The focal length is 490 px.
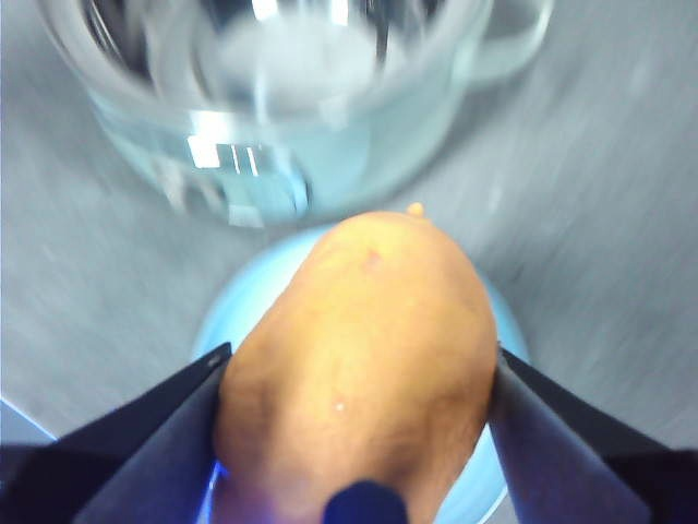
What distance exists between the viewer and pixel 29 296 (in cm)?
34.8

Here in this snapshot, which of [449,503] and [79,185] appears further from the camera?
[79,185]

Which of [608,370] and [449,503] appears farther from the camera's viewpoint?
[608,370]

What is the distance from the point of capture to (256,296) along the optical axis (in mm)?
325

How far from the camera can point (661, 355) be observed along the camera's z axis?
321 millimetres

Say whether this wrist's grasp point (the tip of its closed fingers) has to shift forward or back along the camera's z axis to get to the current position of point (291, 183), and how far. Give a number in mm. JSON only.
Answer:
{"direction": "forward", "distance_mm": 133}

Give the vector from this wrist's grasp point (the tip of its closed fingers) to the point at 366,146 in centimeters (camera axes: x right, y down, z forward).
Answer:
(0.5, -8.7, 13.0)

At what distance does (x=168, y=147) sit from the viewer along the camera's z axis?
9.81 inches

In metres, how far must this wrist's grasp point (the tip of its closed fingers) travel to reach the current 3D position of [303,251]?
0.200

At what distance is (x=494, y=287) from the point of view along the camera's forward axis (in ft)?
1.106

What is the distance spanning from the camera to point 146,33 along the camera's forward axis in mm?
310

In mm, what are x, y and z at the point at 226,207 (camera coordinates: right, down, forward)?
(-78, -31, 291)

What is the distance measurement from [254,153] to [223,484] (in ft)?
0.573

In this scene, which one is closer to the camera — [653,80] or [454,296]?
[454,296]

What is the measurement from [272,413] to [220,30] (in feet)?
1.103

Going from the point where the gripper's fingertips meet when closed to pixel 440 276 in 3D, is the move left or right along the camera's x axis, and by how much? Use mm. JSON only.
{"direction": "right", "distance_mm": 18}

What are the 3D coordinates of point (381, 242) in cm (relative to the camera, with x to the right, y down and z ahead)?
(0.5, -0.4, 11.0)

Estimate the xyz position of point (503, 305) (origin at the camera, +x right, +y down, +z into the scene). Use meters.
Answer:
(0.099, 0.030, 0.334)

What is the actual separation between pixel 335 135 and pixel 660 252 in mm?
246

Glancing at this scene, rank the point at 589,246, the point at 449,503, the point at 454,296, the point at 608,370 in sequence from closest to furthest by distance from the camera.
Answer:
the point at 454,296 → the point at 449,503 → the point at 608,370 → the point at 589,246

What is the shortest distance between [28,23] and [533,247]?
1.482ft

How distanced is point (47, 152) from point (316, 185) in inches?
9.47

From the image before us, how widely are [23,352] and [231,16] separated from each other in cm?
27.7

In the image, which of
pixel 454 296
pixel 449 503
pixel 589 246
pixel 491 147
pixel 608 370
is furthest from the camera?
pixel 491 147

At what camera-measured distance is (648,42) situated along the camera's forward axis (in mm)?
385

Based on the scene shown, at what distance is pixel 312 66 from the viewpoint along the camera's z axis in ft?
1.193

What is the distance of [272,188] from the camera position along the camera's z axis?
268mm
